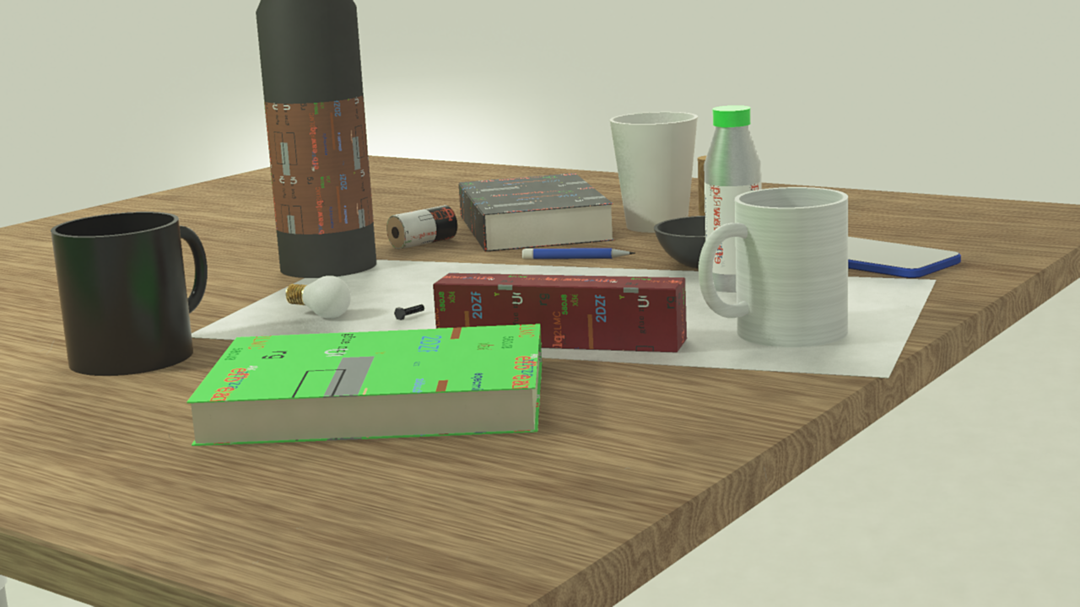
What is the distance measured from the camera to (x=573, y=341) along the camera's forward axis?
1.11 m

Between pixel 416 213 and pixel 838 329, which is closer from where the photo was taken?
pixel 838 329

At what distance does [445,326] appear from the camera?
3.729ft

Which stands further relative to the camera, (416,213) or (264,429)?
(416,213)

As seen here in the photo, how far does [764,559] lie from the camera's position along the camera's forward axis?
2.96m

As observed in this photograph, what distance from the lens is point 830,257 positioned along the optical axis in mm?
1080

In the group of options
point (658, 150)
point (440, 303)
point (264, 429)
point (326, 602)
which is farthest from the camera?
point (658, 150)

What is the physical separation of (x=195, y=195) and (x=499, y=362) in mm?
926

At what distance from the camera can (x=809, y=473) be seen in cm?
338.2

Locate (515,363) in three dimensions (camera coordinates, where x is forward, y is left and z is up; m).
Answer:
(0.987, 0.015, -0.039)

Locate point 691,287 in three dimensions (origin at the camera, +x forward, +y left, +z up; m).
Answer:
(1.270, -0.124, 0.013)

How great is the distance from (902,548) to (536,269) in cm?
182.9

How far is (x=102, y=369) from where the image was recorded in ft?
3.63

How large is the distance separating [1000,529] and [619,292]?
85.43 inches

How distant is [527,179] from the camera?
1599 millimetres

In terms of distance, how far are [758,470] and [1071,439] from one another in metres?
2.84

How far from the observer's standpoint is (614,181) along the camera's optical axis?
1.77 metres
